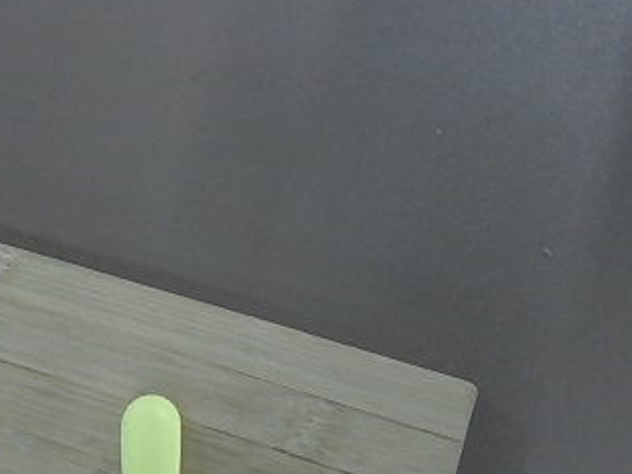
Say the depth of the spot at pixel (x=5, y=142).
The depth is 381 mm.
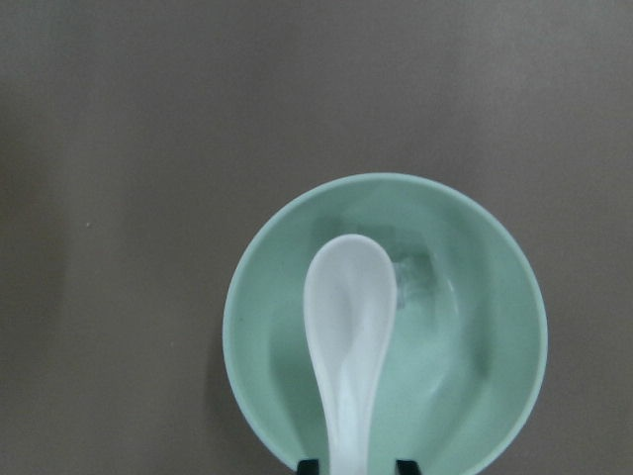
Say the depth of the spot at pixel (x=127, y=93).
The depth is 269 mm.
